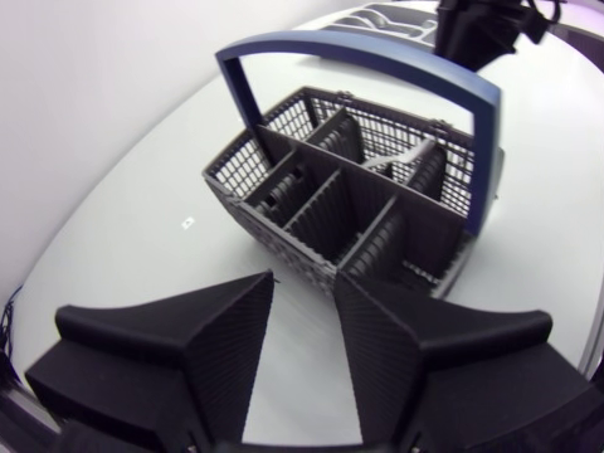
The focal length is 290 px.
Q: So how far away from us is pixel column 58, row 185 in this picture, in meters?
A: Looks like 0.494m.
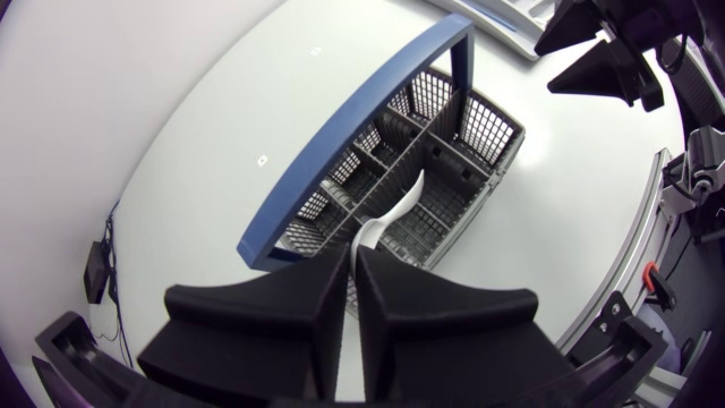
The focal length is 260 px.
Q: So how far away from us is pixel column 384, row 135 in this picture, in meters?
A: Looks like 0.304m.
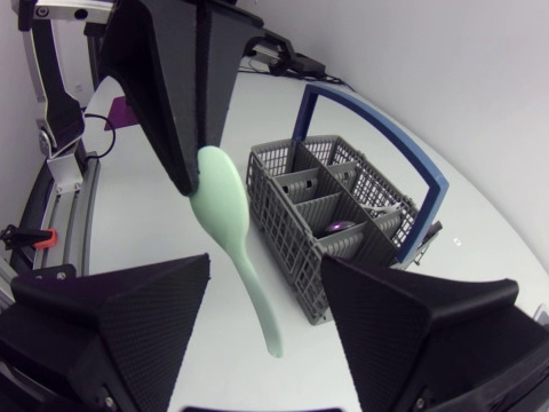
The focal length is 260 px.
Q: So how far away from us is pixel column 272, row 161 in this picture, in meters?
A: Looks like 0.368m.
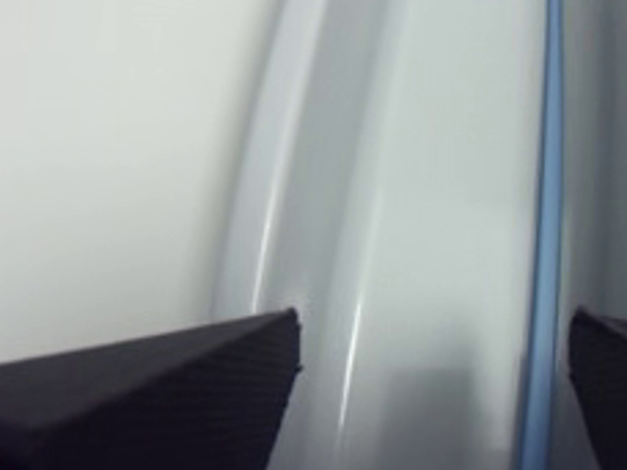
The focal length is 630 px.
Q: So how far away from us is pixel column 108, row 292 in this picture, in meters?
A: Looks like 0.174m.
